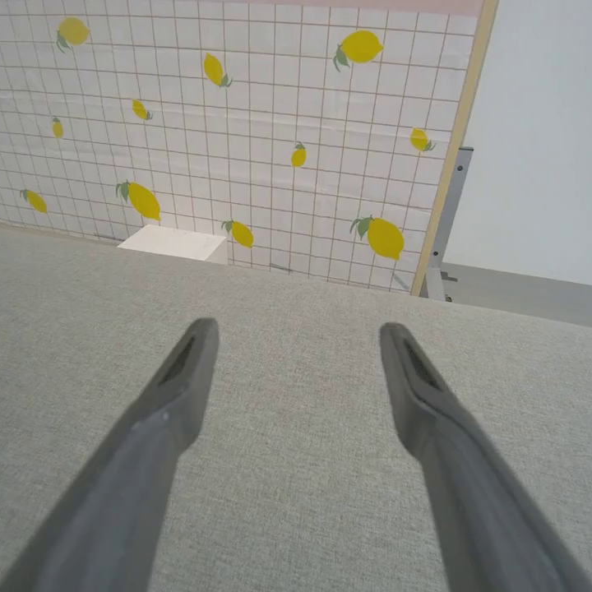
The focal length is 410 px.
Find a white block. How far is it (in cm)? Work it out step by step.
Position in the image: (157, 239)
Edges: (132, 235), (227, 250)
Size in pixels = √((227 - 132)² + (250 - 235)²) = 96 px
Physical size ≈ 24.4 cm
Distance from the camera = focal length × physical size / size in pixels = 410 × 24.4 / 96 = 104.2 cm
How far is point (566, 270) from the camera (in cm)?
99.7
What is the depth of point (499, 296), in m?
1.080
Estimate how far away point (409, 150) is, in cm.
79.0
